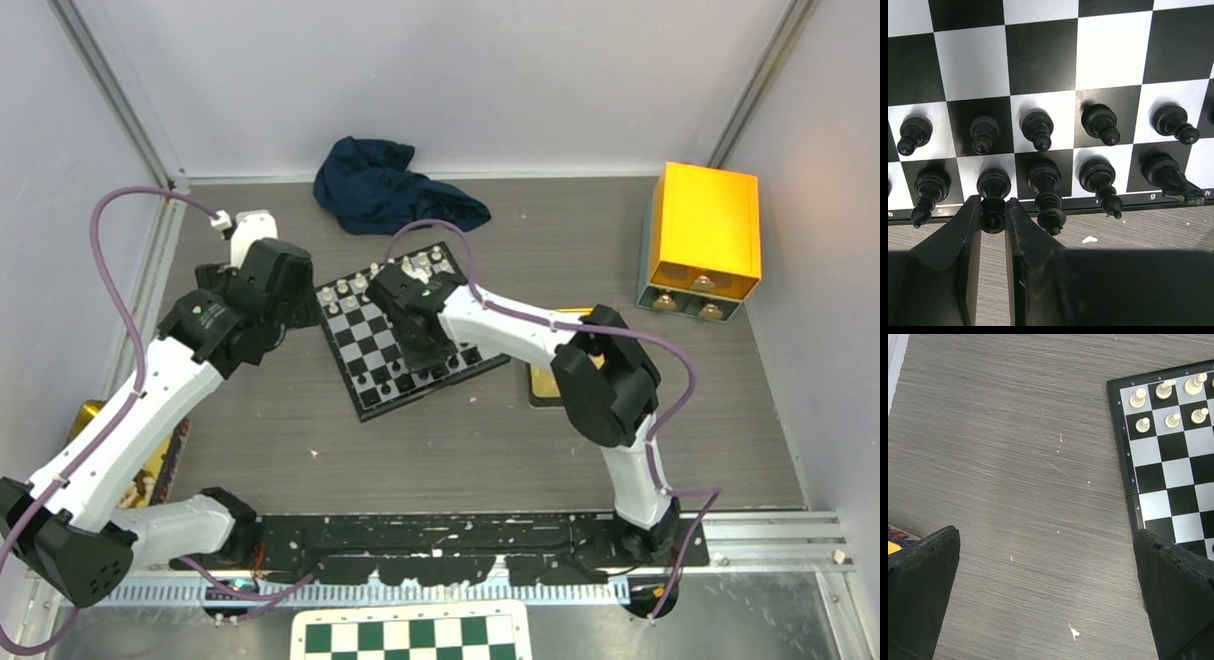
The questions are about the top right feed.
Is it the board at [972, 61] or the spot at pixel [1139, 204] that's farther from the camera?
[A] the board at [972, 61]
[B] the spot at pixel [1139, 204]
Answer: [B] the spot at pixel [1139, 204]
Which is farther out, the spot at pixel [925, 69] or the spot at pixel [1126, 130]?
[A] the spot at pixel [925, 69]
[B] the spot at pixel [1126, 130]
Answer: [B] the spot at pixel [1126, 130]
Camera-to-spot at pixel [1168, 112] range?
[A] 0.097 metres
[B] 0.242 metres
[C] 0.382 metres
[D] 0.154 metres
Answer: [D] 0.154 metres
